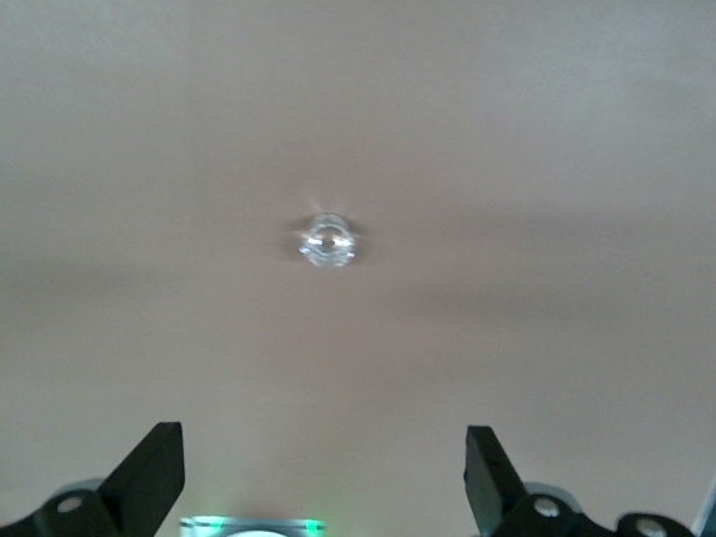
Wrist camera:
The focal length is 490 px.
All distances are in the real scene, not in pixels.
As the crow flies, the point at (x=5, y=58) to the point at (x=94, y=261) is twenty-two centimetres.
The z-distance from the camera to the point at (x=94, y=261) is fifty-four centimetres.
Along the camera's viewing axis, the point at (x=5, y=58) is forty-seven centimetres out.
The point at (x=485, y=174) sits fifty-three centimetres from the camera.
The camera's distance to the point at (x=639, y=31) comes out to forty-nine centimetres.
